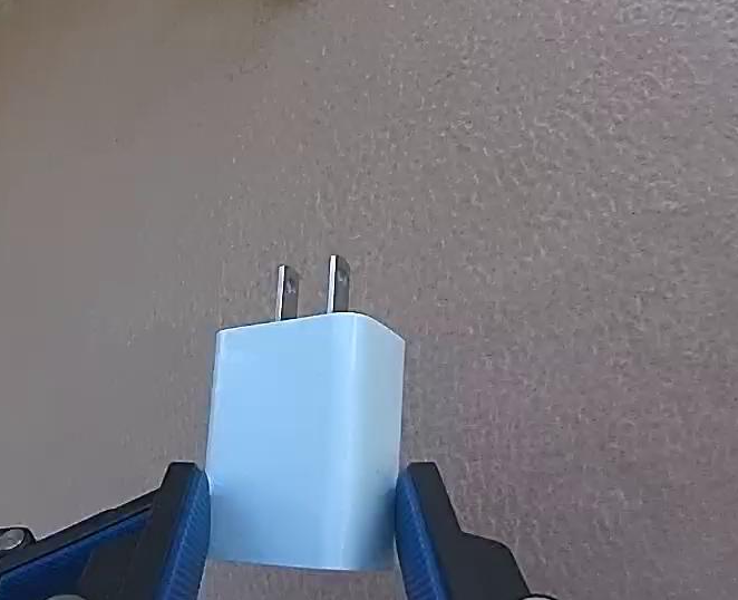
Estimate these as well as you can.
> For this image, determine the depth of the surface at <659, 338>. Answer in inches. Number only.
6
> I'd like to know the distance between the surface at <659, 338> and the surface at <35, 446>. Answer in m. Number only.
0.25
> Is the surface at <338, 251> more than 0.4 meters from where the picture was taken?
no
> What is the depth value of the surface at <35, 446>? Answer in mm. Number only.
270
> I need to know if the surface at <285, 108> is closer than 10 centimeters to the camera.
no
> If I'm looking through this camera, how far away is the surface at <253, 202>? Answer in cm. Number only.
24
